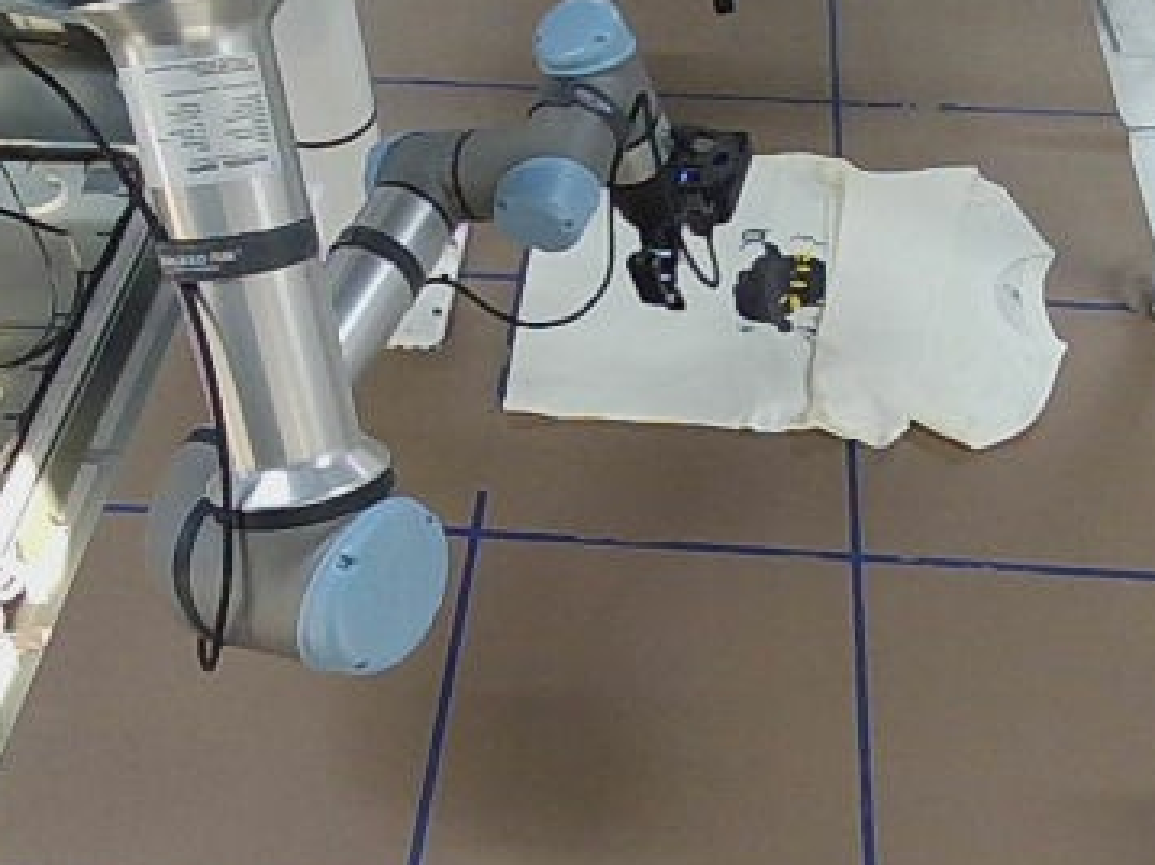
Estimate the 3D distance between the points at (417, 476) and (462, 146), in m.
0.419
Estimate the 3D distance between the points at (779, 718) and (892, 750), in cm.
10.8
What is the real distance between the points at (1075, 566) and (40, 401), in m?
1.967
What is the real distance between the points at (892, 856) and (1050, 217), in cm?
92.6
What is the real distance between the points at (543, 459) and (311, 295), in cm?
61.9
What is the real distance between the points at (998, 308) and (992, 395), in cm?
14.5
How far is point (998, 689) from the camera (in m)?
1.147
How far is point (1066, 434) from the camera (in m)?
1.336
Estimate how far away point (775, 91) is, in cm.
170.2
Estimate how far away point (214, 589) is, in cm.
76.9
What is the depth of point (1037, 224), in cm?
154.0
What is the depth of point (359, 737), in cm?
111.5
